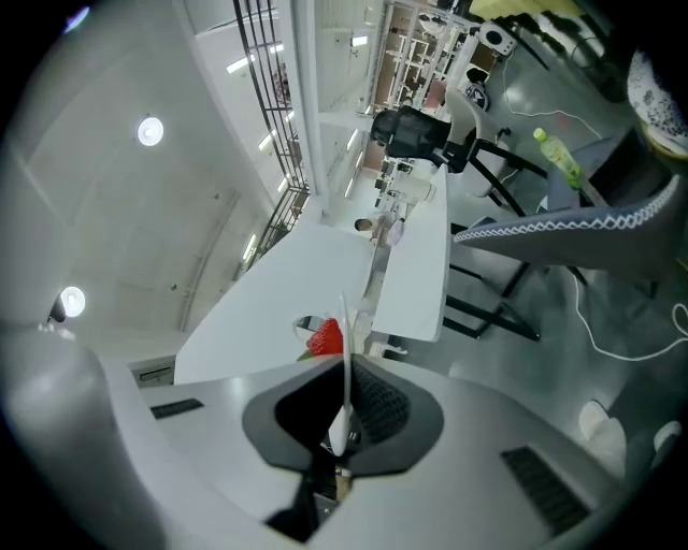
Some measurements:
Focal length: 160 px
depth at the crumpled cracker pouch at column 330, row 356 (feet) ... not in view
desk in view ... yes
